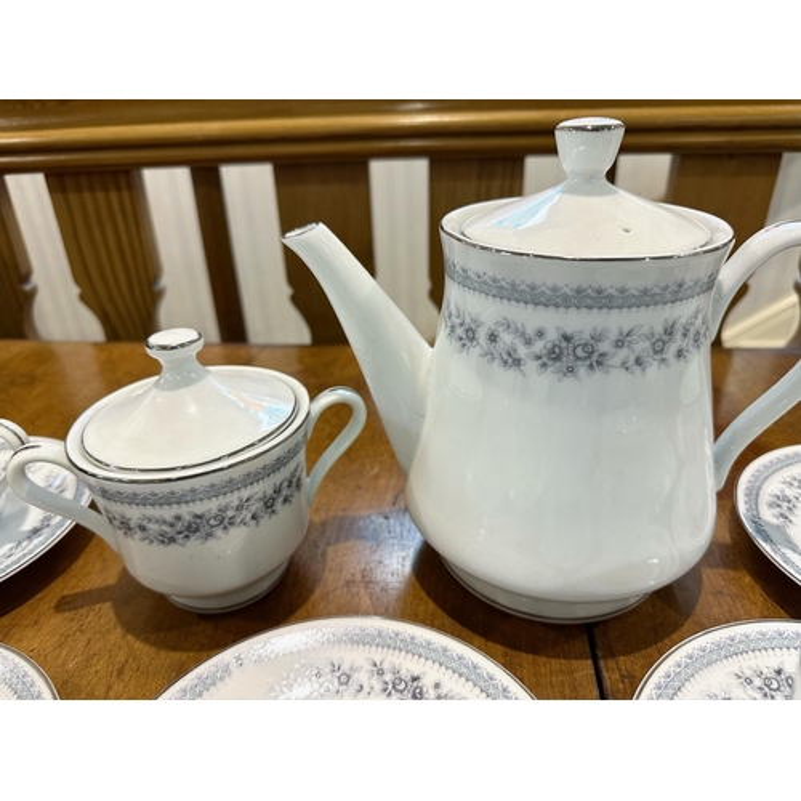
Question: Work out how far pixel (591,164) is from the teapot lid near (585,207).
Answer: 0.8 inches

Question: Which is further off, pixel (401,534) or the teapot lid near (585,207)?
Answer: pixel (401,534)

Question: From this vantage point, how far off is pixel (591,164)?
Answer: 14.4 inches

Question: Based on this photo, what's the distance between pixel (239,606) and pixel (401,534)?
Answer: 3.5 inches

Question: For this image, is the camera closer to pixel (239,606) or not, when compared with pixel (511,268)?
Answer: no

